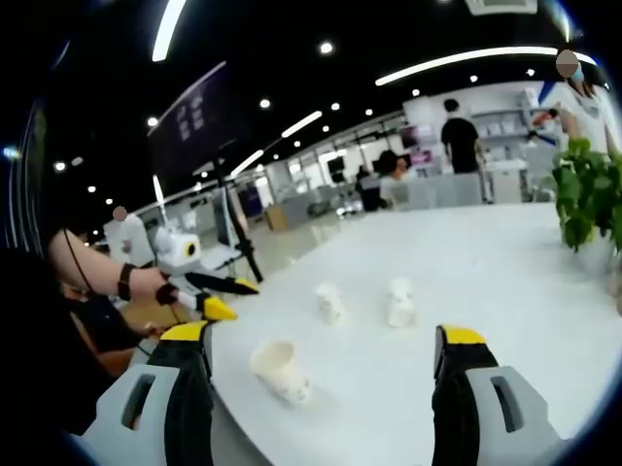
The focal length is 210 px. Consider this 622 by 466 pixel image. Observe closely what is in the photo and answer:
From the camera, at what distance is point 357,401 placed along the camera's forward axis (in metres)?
0.232

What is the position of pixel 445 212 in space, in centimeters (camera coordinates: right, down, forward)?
(63.6, -12.3, 92.0)

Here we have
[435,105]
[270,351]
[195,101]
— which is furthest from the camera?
[435,105]

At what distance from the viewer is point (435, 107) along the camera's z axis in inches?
138.53

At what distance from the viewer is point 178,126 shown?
0.602 metres

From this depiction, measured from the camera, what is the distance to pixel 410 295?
1.225 ft

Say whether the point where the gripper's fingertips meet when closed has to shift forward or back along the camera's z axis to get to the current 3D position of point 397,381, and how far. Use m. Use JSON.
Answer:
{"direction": "forward", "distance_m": 0.117}

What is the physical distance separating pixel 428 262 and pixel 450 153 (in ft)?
6.847

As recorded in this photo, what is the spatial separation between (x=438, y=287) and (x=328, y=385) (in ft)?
1.091

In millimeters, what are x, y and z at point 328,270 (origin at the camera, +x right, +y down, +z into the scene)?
(22, 122, 726)

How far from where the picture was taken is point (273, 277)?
2.648 feet

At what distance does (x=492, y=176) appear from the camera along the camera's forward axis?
1793 mm

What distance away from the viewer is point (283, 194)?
17.159 feet

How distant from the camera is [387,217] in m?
1.144

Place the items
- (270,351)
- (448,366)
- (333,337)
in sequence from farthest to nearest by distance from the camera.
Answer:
(333,337), (270,351), (448,366)

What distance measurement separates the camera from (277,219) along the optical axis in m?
5.176

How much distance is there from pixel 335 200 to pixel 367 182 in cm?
102.1

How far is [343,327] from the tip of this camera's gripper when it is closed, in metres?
0.325

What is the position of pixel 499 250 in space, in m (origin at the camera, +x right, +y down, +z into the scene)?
(0.523, 0.044, 0.440)

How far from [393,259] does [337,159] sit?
456.7 cm

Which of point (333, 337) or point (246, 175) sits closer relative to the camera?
point (333, 337)

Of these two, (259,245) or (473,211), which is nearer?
(473,211)

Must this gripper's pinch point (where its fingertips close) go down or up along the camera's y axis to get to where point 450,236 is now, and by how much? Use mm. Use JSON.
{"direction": "up", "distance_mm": 54}

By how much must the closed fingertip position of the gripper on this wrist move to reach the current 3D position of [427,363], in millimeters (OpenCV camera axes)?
(158, 150, 125)

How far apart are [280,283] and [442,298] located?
542 millimetres

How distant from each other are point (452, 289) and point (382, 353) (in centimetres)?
23.0
